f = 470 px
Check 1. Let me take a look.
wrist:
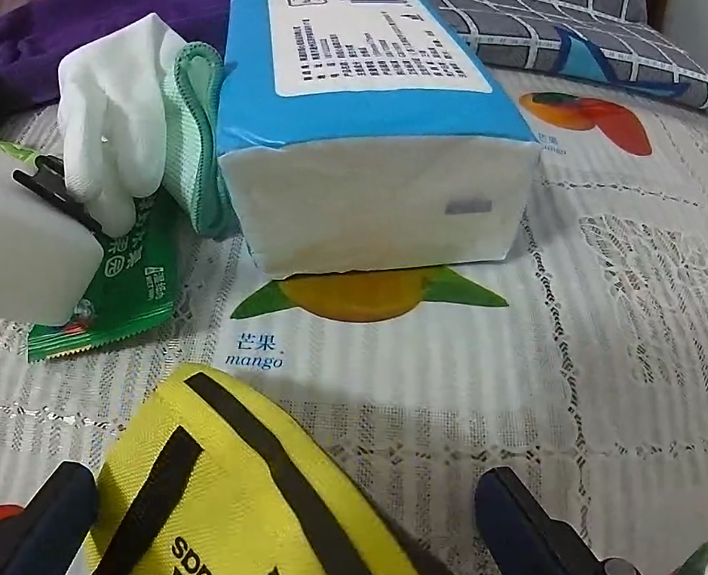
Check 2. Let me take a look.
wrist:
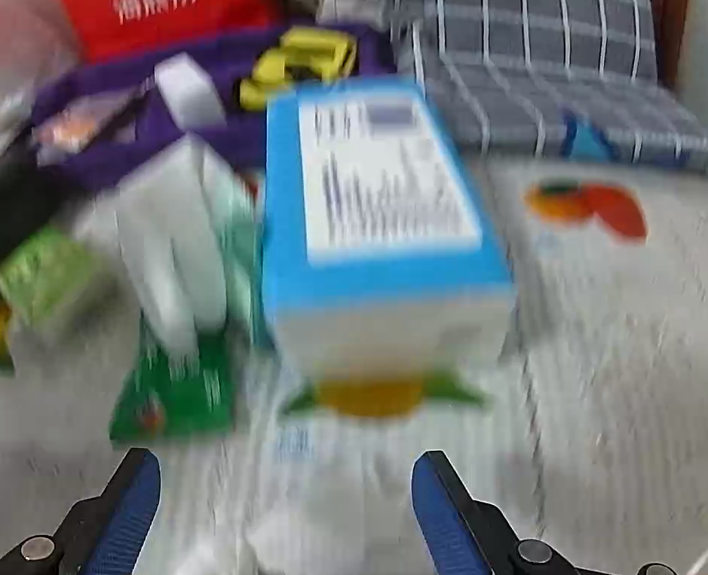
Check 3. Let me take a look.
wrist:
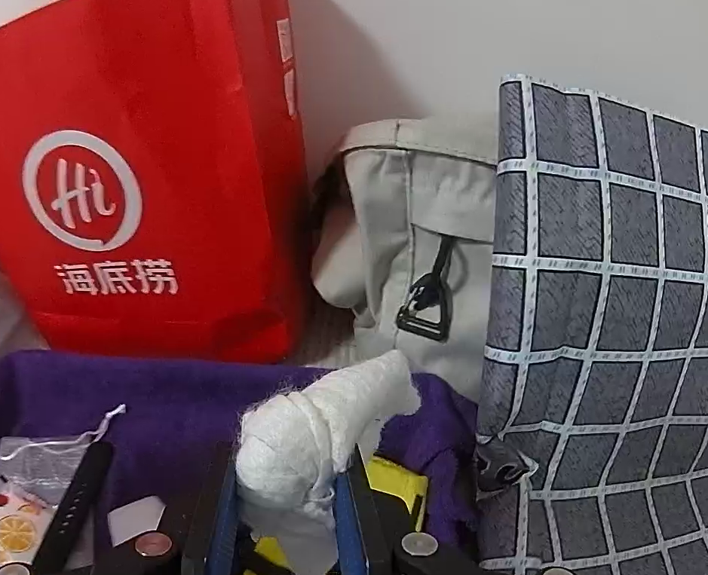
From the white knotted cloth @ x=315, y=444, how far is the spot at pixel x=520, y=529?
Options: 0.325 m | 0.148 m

0.148 m

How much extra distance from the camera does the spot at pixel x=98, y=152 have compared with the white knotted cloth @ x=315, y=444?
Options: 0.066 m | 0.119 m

0.119 m

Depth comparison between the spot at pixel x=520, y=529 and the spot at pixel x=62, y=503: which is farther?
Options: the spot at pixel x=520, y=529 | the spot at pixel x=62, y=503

the spot at pixel x=62, y=503

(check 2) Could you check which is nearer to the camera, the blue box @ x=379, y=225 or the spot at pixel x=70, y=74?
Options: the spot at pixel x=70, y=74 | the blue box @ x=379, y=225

the blue box @ x=379, y=225

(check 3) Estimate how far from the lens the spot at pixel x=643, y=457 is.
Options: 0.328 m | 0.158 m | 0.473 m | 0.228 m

0.228 m

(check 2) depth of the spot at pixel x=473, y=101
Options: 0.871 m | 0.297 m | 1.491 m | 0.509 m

0.297 m

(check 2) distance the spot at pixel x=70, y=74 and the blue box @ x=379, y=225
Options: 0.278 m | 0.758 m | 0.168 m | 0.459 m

0.459 m

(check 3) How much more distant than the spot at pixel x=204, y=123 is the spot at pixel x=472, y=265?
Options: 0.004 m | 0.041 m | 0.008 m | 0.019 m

0.041 m

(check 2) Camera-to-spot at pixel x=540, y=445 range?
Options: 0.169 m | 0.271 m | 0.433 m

0.169 m

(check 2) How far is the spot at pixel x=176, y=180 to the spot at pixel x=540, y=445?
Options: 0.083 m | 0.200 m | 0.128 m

0.200 m

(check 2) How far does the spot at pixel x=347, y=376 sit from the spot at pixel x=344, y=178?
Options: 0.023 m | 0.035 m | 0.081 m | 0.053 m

0.081 m

